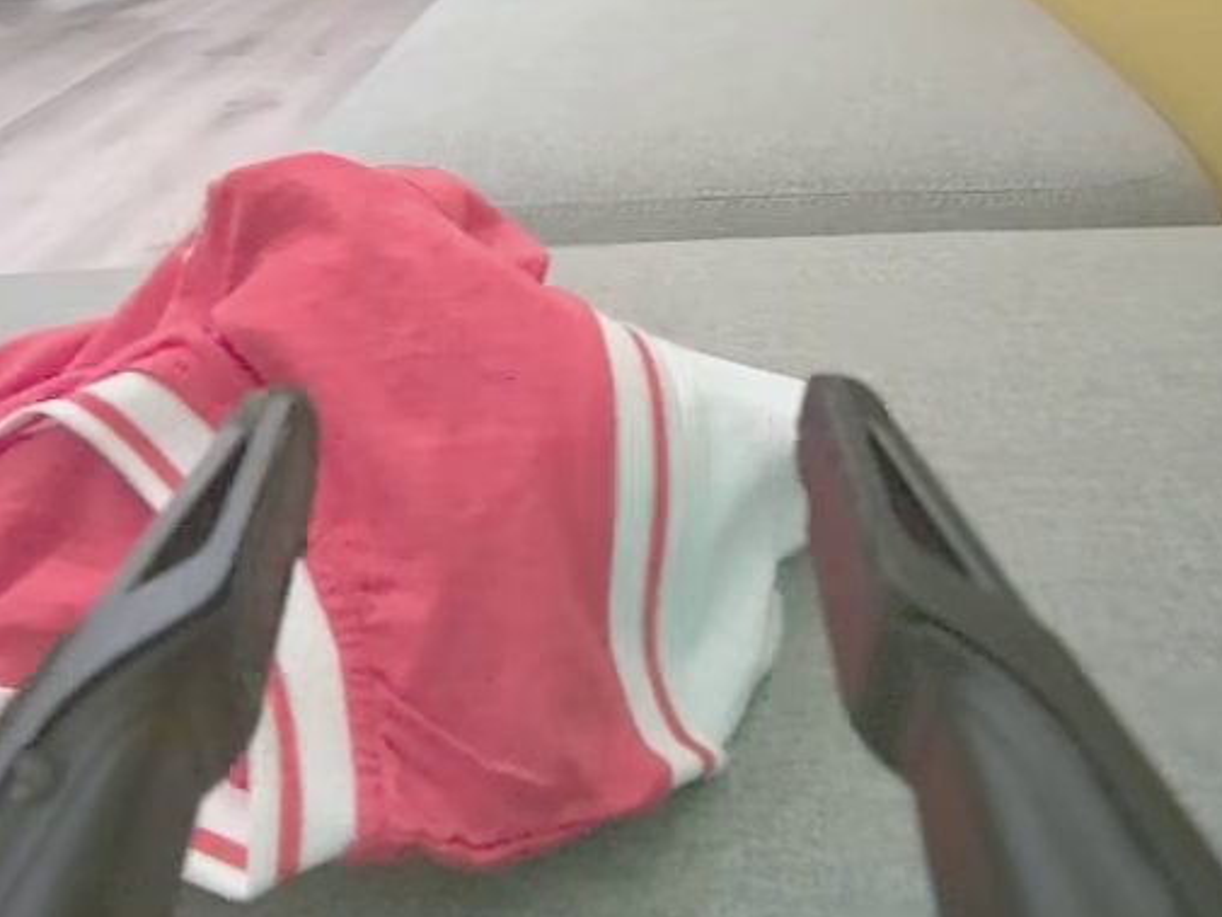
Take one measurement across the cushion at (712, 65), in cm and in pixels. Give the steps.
Actual size ≈ 49.4 cm
Edge pixels: (367, 77), (1087, 53)
Size in the image = √((1087 - 367)² + (77 - 53)²) = 720 px
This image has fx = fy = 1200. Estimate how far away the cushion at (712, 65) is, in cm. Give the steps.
Depth = focal length · actual size / size in the image = 1200 · 49.4 / 720 = 82.3 cm
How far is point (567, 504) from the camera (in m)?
0.224
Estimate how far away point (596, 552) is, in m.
0.226
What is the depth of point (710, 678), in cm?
24.3
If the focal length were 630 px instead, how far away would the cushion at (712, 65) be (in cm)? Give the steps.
Depth = focal length · actual size / size in the image = 630 · 49.4 / 720 = 43.2 cm
